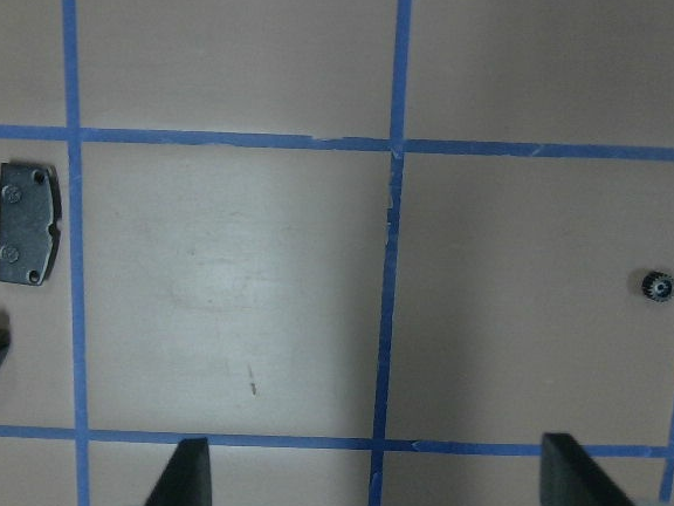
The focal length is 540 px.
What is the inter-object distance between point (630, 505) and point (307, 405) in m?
0.345

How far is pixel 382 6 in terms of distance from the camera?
387mm

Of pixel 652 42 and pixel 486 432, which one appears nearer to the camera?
pixel 652 42

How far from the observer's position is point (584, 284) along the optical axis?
424mm

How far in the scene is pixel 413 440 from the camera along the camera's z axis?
1.459 feet

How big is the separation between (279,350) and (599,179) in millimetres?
278

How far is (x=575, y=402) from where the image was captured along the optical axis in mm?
441

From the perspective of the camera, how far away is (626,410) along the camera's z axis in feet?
1.454

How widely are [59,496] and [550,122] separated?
494 millimetres

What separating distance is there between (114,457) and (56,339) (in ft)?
0.356

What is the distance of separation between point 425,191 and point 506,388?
172 millimetres

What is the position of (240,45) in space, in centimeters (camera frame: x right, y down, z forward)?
(-7.0, -15.0, 39.1)

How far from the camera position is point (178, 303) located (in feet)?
1.387

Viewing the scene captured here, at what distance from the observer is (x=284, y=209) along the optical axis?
0.411 meters

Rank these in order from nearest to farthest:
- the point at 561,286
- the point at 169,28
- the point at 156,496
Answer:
the point at 156,496
the point at 169,28
the point at 561,286

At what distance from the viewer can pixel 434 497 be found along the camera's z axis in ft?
1.489

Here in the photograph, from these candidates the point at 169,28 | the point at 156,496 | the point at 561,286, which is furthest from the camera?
the point at 561,286

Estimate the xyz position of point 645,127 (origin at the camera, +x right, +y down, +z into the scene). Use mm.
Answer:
(229, -93, 404)

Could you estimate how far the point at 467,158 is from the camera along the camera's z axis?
0.407 meters

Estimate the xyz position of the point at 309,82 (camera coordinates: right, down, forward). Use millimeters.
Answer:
(-20, -124, 396)

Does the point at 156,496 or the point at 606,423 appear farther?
the point at 606,423

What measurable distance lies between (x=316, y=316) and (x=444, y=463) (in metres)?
0.163
